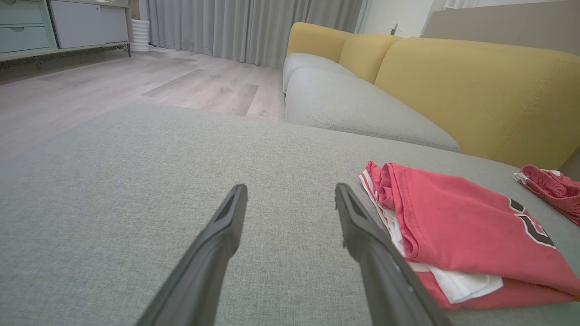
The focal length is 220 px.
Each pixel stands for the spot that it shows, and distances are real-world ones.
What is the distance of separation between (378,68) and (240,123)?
155.3cm

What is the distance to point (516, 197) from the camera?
1.179 feet

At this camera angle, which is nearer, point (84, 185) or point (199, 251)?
point (199, 251)

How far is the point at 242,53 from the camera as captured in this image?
337.8 centimetres

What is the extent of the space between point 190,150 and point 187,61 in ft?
9.863

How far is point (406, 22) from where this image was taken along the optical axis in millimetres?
1850

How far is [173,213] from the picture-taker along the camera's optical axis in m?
0.214

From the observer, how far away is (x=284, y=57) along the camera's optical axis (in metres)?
3.421

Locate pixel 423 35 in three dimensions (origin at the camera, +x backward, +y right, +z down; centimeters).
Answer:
(-159.2, 99.3, -101.7)

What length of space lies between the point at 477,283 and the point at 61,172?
437 mm

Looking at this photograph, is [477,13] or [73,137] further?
[477,13]

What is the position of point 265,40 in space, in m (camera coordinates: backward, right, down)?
(-3.299, -0.368, -2.001)

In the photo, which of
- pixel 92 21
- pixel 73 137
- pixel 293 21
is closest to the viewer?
pixel 73 137

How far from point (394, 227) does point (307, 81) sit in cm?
99.4

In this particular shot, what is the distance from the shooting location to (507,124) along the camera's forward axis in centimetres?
64.5

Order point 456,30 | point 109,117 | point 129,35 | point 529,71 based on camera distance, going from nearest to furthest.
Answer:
point 109,117
point 529,71
point 456,30
point 129,35

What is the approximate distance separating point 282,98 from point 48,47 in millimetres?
1767

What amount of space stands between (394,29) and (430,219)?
8.014ft

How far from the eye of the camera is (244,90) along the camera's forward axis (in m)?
2.039

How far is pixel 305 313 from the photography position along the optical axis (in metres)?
0.167

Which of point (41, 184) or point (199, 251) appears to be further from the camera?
point (41, 184)

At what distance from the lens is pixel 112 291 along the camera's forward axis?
0.155m

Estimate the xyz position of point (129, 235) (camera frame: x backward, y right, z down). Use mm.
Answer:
(-189, -140, 55)
